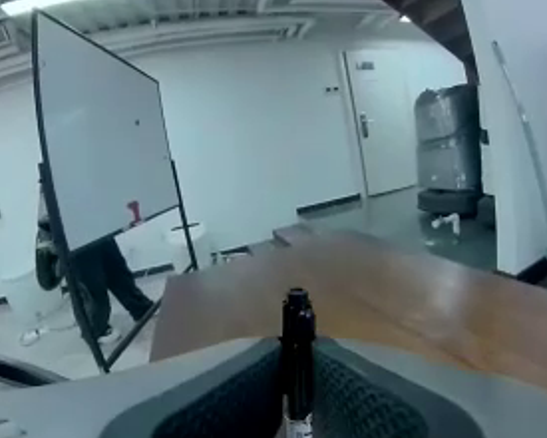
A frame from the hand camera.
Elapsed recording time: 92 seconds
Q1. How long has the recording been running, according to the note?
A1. 92 seconds

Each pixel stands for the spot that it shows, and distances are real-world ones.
Q2. I want to know how far the spot at pixel column 476, row 285 is from the spot at pixel column 526, row 104.
A2. 92 cm

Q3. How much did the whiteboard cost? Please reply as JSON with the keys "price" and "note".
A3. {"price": null, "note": "The photo can't show what the whiteboard cost."}

Q4. Distance, the whiteboard near column 102, row 160 to the point near column 295, row 409?
A4. 136 cm

Q5. Camera-wise, the spot at pixel column 466, row 216 or the point near column 295, row 409, which is closer?
A5. the point near column 295, row 409

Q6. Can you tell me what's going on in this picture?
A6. A gripper points over a brown wooden surface in a white-walled room, with a whiteboard on a stand, someone's legs visible behind it, and a closed door in the background.

Q7. Guess how far the whiteboard near column 102, row 160 is from the lens.
A7. 120 cm

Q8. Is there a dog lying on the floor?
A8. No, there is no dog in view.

